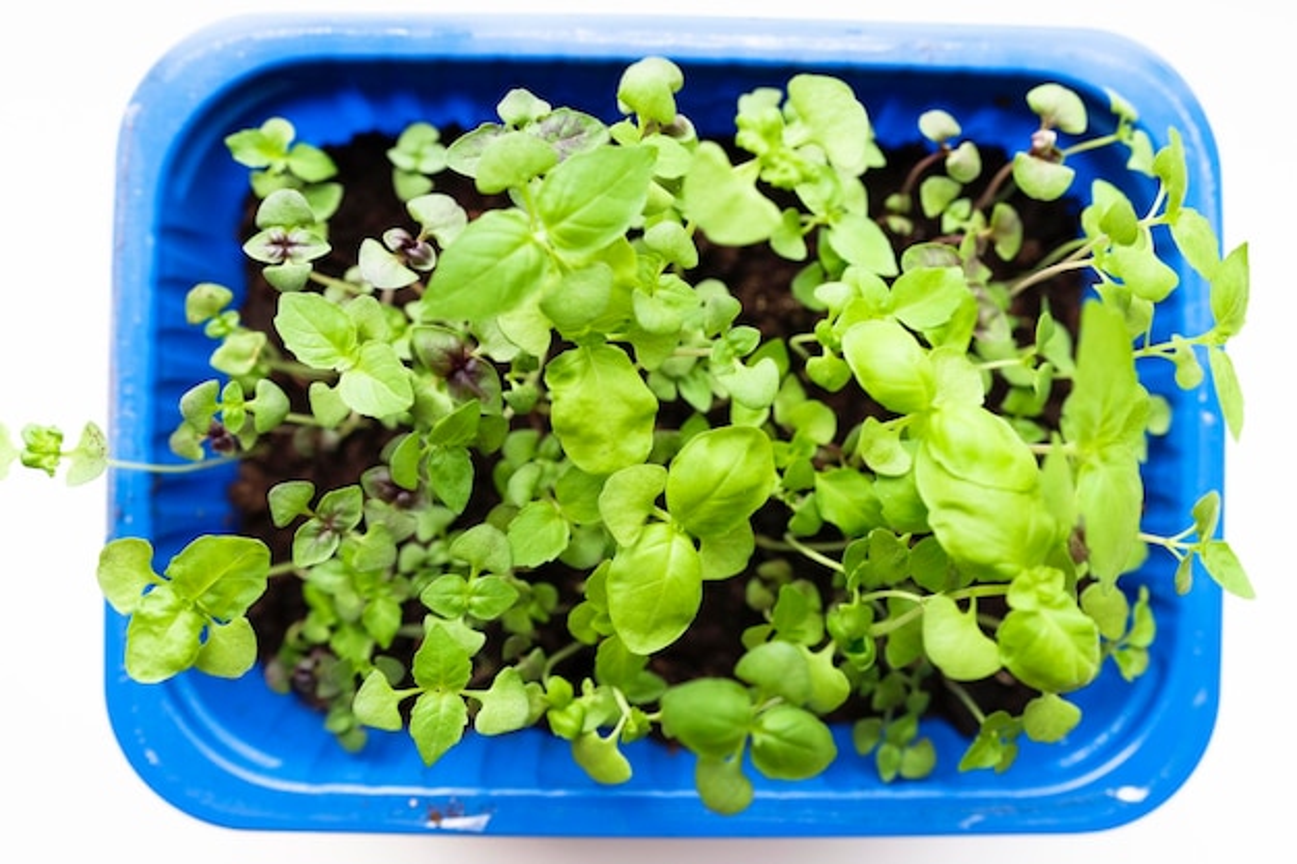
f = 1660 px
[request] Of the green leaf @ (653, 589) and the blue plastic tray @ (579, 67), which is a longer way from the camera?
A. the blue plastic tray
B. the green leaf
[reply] A
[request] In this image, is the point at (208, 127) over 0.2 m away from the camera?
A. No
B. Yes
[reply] B
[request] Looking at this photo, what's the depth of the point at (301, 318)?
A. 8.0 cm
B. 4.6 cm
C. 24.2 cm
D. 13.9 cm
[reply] C
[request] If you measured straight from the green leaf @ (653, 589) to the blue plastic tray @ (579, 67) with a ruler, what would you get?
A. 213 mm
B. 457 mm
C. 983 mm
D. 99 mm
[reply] D
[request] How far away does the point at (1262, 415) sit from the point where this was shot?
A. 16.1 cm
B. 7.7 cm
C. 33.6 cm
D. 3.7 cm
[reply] C
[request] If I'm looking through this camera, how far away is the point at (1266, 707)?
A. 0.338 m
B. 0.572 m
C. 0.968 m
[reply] A
